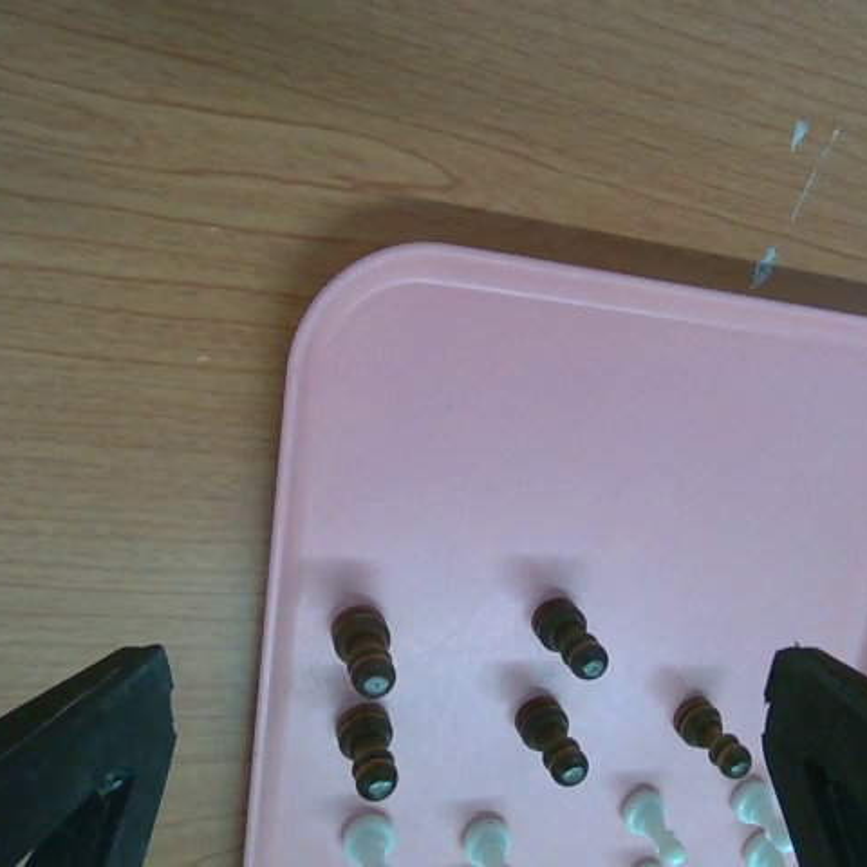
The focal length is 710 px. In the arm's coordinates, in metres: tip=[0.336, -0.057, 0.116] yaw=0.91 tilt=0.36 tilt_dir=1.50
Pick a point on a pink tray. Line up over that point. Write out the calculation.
Pink tray: pixel (727, 468)
Going straight down, the gripper lands at: (356, 482)
Offset right in the image ≈ 0.117 m
Offset up in the image ≈ -0.005 m
Image right, in the arm's axes = (cos(yaw), sin(yaw)) = (cos(0.91), sin(0.91)) = (0.614, 0.790)
Image up, in the arm's axes = (-sin(yaw), cos(yaw)) = (-0.790, 0.614)
Move = offset right * image right + offset up * image up = 0.117 * (0.614, 0.790) + (-0.005) * (-0.790, 0.614) = (0.076, 0.089) m
New position = tip + move = (0.336, -0.057) + (0.076, 0.089) = (0.412, 0.032) m
Length of the move = sqrt(0.076^2 + 0.089^2) = 0.117 m
Lined up to begin with (within 0.02 m)? 0.117 >= 0.02, so no
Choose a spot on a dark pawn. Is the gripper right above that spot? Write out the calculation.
Dark pawn: pixel (557, 622)
Going straight down, the gripper lands at: (356, 482)
Offset right in the image ≈ 0.057 m
Offset up in the image ≈ -0.046 m
Image right, in the arm's axes = (cos(yaw), sin(yaw)) = (cos(0.91), sin(0.91)) = (0.614, 0.790)
Image up, in the arm's axes = (-sin(yaw), cos(yaw)) = (-0.790, 0.614)
Move = offset right * image right + offset up * image up = 0.057 * (0.614, 0.790) + (-0.046) * (-0.790, 0.614) = (0.071, 0.017) m
New position = tip + move = (0.336, -0.057) + (0.071, 0.017) = (0.407, -0.040) m
Length of the move = sqrt(0.071^2 + 0.017^2) = 0.073 m
Lined up (within 0.02 m)? 0.073 >= 0.02, so no
